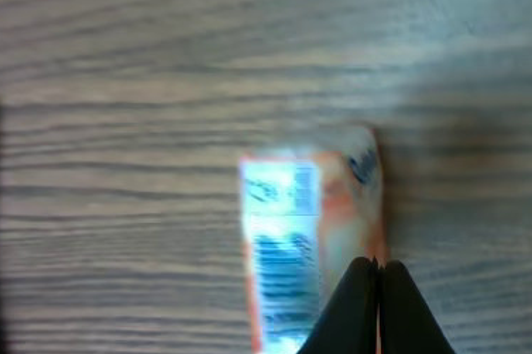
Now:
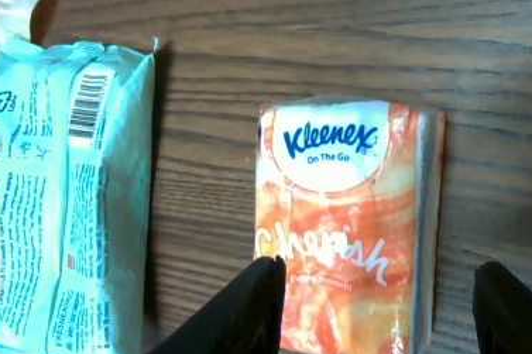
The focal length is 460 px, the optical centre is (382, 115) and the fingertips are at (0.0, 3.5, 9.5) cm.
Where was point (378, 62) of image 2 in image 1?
[216, 95]
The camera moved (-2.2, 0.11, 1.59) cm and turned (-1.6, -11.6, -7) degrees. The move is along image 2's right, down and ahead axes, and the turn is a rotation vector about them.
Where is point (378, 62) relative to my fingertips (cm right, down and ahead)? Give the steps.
In image 1: (216, 95)
Lens distortion: small
Corrected for the turn = (216, 95) rotated by (1.6, 11.6, 7) degrees = (319, 70)
Parallax in x = 319 − 378 = -59 px
Pixels from centre = 319 − 382 = -63 px
Depth = (focal length × move right − pixels from centre × move ahead) ÷ parallax = (460 × (-2.2) − (-63) × 1.59) ÷ (-59) = (-1012 − (-100.17)) ÷ (-59) = -911.83 ÷ (-59) = 15.5 cm
Right of the camera = (x − centre x) × depth ÷ focal length = (378 − 382) × 15.5 ÷ 460 = -0.1 cm
Down from the camera = (y − centre y) × depth ÷ focal length = (62 − 115) × 15.5 ÷ 460 = -1.8 cm
Offset = (right, down, depth) − fingertips = (-0.1, -1.8, 15.5) − (0.0, 3.5, 9.5) = (-0.1, -5.3, 6.0) cm
Between the fingers? no
